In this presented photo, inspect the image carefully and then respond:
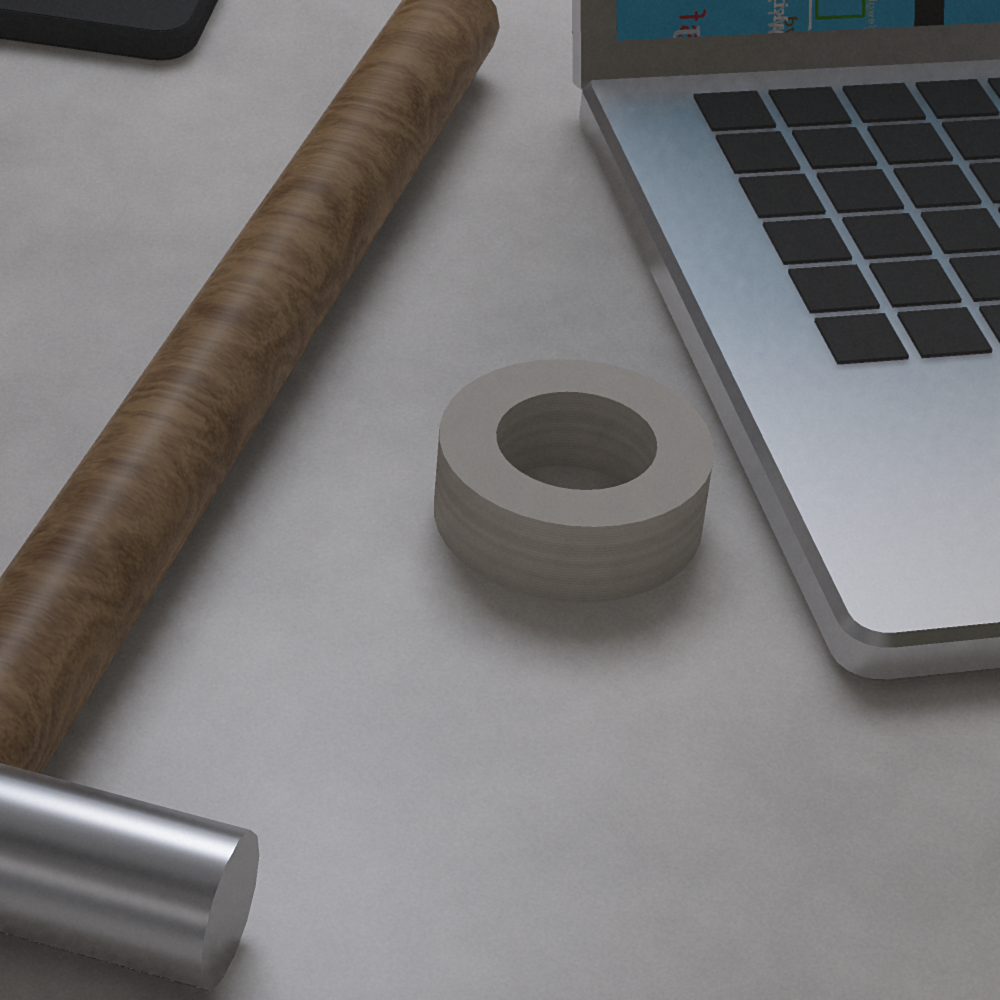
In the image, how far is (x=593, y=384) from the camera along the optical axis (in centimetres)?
56.7

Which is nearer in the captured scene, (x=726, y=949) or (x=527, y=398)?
(x=726, y=949)

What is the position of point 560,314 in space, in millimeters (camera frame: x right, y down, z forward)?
(13, -41, 619)

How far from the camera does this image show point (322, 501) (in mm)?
561

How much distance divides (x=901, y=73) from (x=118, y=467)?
259 millimetres

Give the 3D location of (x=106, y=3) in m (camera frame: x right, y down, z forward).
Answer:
(-0.098, -0.124, 0.697)

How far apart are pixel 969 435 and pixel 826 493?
1.52 inches

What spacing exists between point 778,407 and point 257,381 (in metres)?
0.108

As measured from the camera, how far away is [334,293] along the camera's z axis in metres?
0.597

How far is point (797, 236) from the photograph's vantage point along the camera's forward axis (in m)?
0.627

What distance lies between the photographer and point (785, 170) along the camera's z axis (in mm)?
651

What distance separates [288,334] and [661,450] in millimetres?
82

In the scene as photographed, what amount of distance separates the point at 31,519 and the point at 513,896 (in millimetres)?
134

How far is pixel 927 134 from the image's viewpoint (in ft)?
2.187

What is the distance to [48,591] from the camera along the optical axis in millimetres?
494

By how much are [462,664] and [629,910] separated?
0.222 ft

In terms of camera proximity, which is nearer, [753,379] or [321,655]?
[321,655]

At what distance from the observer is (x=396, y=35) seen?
66.1 cm

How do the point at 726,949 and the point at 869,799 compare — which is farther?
the point at 869,799

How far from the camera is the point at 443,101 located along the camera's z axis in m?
0.655

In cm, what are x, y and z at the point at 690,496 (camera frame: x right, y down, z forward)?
(3.7, -0.1, 54.0)

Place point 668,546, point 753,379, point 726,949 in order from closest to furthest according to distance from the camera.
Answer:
1. point 726,949
2. point 668,546
3. point 753,379

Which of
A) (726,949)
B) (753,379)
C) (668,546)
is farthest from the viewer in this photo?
(753,379)
